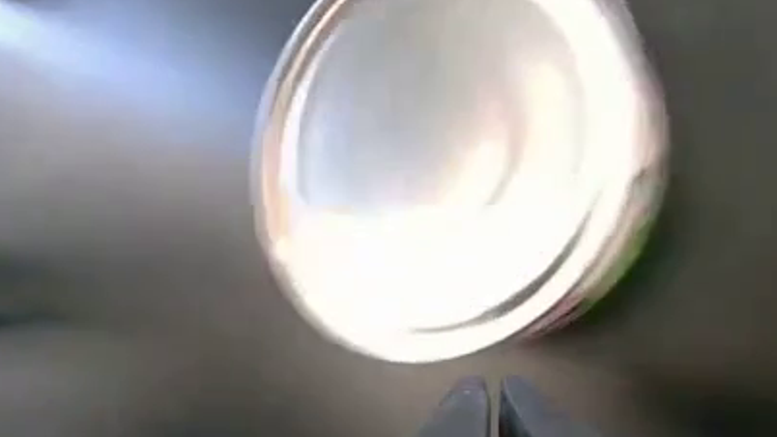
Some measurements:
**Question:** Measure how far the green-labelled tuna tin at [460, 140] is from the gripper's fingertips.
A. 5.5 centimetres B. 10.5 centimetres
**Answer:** A

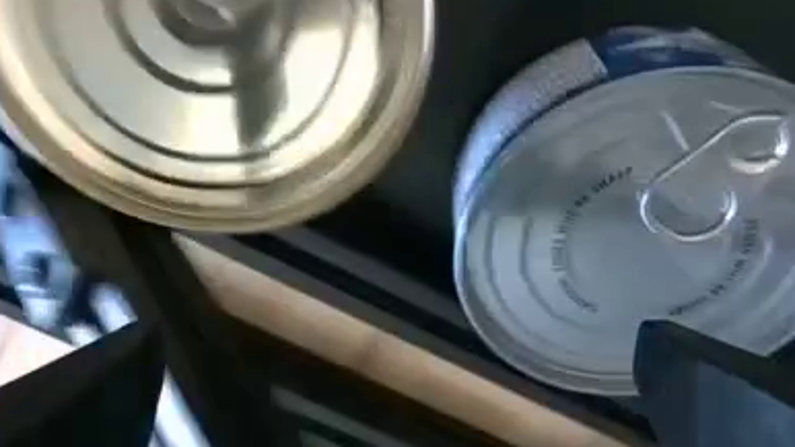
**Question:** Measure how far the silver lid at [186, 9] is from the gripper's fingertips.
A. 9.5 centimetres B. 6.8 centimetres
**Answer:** B

